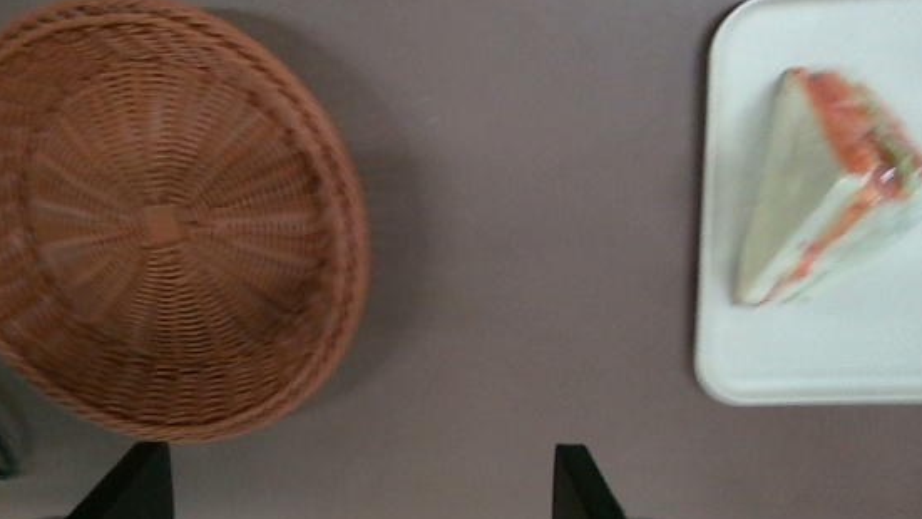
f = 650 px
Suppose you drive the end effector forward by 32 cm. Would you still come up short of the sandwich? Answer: no
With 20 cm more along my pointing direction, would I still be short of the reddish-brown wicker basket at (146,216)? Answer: yes
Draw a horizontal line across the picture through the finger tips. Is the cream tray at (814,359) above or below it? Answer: above
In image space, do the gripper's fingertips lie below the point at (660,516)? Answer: no
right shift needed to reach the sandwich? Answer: yes
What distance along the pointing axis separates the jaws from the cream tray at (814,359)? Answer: 26.5 cm
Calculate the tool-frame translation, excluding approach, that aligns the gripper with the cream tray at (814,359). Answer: right: 28.4 cm, down: 7.1 cm
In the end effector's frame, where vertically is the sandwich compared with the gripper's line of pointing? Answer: up: 4.9 cm
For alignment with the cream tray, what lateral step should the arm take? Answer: right: 28.4 cm
